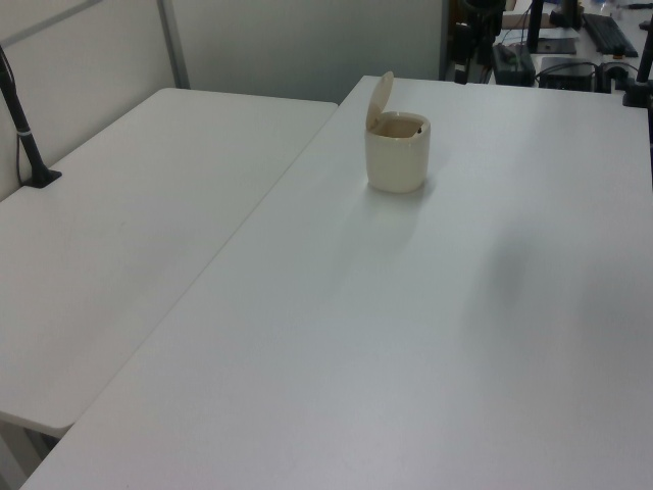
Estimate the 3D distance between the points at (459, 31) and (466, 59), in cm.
4.6
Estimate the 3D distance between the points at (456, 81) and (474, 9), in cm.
11.8
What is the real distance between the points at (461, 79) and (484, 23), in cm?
9.1
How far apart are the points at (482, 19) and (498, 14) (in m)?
0.074
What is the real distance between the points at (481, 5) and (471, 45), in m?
0.063
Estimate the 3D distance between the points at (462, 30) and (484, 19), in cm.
5.8
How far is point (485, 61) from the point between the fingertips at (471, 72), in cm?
4.5
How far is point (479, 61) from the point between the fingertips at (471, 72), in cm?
4.5
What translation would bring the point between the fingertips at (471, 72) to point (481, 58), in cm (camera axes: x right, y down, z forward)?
2.2, -3.2, 2.4
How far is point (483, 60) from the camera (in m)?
1.098
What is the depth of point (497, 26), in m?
1.067
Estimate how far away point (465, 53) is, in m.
0.984
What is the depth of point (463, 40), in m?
0.976
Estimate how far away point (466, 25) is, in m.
0.969
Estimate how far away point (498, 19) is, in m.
1.059
